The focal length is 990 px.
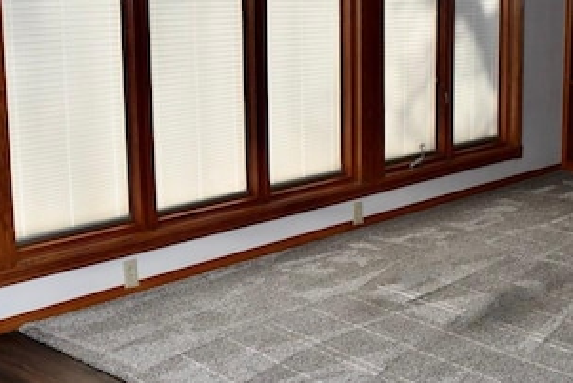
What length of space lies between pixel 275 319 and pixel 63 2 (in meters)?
1.58

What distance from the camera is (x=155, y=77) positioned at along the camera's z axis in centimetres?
453

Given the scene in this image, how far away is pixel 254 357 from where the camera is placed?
375 cm

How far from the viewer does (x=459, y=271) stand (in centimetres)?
479

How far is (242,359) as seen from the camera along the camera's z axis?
12.3ft

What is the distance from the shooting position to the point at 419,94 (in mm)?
5995

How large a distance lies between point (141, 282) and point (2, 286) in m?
0.70

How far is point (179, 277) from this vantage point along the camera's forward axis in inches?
184

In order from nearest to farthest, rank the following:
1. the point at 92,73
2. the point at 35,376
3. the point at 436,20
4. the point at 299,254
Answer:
1. the point at 35,376
2. the point at 92,73
3. the point at 299,254
4. the point at 436,20

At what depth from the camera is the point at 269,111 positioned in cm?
507

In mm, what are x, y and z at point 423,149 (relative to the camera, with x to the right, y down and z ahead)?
(849, -259, 6109)

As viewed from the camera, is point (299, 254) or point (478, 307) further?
point (299, 254)

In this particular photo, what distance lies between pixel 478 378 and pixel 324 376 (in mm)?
551

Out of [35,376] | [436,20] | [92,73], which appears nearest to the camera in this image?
[35,376]

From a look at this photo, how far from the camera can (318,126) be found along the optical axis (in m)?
5.39

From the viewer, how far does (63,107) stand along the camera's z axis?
4202 mm

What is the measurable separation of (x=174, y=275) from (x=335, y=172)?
51.3 inches

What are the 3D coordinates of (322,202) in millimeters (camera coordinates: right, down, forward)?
(196, 61, 5346)

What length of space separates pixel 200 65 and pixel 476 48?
243 cm

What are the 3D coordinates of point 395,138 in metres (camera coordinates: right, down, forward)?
(0.65, -0.32, 5.88)

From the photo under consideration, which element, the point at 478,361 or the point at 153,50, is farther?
the point at 153,50

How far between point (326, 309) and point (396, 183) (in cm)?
172

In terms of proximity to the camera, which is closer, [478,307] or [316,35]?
[478,307]
